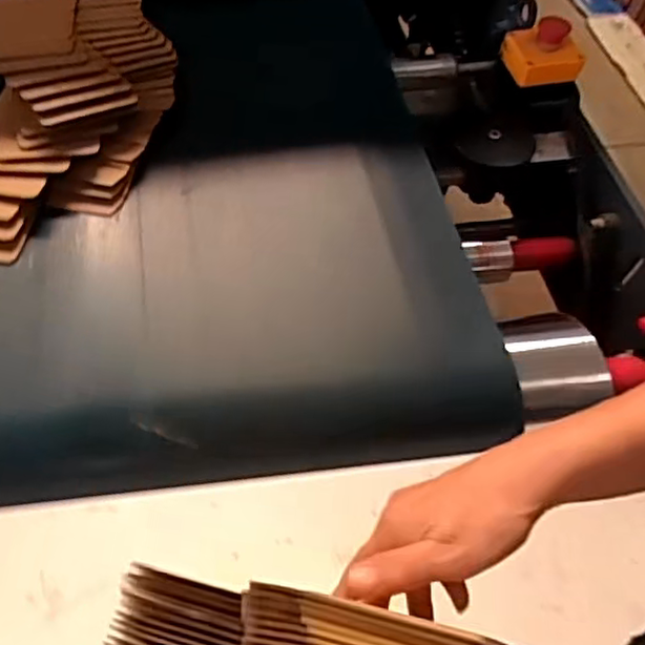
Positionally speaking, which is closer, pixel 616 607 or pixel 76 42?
pixel 616 607

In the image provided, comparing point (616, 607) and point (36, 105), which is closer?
point (616, 607)

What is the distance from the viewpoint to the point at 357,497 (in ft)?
1.989

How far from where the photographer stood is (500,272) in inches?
34.78

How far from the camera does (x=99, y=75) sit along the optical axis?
739mm

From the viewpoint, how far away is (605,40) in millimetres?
2537

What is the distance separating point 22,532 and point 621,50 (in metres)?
2.605

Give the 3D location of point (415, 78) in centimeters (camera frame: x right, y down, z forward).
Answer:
(12.4, -35.4, 96.2)

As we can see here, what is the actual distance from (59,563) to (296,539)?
20.0 centimetres

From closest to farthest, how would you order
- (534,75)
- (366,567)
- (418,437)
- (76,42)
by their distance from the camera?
(366,567) < (418,437) < (76,42) < (534,75)

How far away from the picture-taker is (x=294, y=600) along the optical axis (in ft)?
1.194

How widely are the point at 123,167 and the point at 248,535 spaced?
16.53 inches

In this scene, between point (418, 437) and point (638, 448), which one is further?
point (418, 437)

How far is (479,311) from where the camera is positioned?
74.9cm

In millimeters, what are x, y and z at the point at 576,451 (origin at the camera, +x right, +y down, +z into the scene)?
(134, 69, 400)

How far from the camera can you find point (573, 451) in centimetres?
40.0

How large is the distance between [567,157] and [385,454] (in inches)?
18.96

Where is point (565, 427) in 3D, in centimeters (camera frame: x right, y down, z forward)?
(13.4, 5.8, 41.5)

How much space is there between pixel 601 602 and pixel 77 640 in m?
0.422

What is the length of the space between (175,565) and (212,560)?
3.1 centimetres

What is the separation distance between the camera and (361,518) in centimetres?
59.7

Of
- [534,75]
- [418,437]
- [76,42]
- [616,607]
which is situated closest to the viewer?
[616,607]

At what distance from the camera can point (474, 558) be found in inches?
14.99
